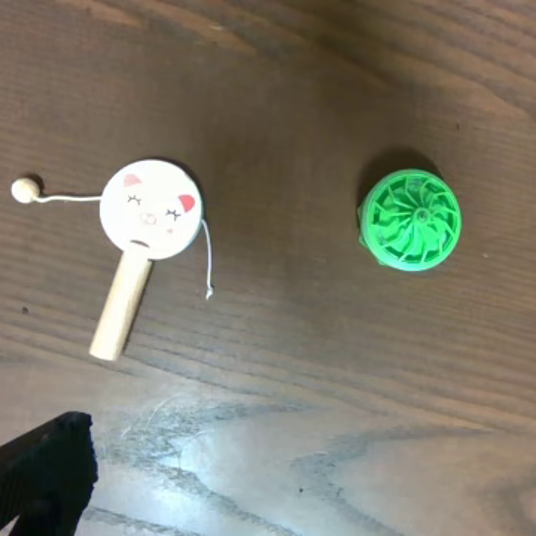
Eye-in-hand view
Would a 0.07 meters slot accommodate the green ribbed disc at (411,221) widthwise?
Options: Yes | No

Yes

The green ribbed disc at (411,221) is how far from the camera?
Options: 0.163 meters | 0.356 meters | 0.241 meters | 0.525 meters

0.241 meters

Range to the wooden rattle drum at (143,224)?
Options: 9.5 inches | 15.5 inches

9.5 inches

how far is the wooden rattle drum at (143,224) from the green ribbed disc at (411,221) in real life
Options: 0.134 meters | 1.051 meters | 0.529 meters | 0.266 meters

0.134 meters

